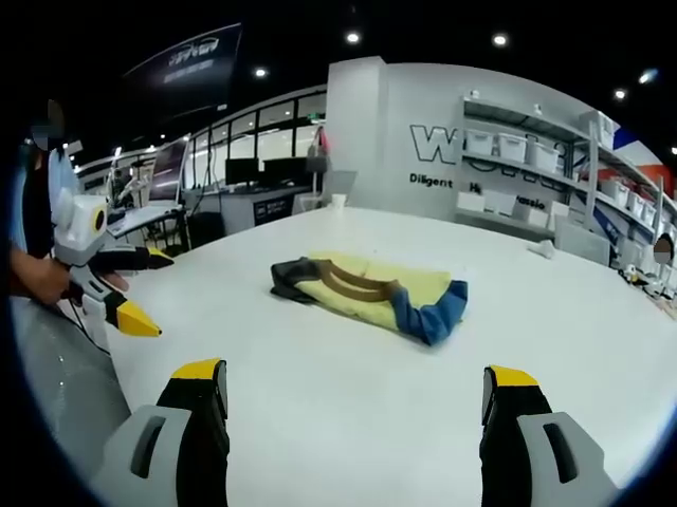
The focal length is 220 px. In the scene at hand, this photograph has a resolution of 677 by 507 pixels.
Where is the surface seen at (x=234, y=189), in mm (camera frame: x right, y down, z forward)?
(-1383, -891, 2285)

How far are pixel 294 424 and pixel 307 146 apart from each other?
12.933ft

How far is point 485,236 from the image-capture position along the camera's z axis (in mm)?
822

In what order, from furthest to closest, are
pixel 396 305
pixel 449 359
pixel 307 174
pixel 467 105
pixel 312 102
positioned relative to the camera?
pixel 312 102, pixel 307 174, pixel 467 105, pixel 396 305, pixel 449 359

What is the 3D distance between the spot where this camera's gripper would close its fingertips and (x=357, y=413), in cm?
9.8

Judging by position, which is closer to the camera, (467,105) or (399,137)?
(467,105)

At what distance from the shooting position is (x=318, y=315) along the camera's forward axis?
0.32 meters

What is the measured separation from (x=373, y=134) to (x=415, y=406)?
8.865ft

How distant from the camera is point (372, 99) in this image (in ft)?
6.97

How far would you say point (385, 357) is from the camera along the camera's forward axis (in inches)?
9.81

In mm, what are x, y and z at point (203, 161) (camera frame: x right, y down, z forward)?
(-3785, -2665, 4367)

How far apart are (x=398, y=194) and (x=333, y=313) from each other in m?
2.55

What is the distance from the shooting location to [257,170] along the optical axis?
2.70 meters

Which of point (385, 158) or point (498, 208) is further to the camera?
point (385, 158)

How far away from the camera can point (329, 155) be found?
2576 mm

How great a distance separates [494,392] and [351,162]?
2775 mm

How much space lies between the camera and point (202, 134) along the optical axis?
417.5cm

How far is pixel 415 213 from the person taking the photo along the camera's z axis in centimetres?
262.2

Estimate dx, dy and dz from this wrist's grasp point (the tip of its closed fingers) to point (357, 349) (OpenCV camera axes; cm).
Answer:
(-0.4, 4.8, 13.4)

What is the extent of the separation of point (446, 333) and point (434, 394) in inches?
3.69

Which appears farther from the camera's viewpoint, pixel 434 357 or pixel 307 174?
pixel 307 174

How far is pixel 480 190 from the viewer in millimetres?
2000

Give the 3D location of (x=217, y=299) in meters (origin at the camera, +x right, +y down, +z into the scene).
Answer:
(-0.232, 0.061, 0.336)

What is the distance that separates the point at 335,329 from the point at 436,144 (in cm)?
265.3

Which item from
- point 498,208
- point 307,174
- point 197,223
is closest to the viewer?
point 498,208

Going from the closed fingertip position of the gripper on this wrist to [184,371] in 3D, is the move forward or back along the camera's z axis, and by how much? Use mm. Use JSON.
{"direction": "back", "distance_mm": 51}

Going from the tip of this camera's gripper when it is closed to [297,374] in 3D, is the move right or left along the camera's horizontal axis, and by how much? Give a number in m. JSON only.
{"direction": "left", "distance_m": 0.069}
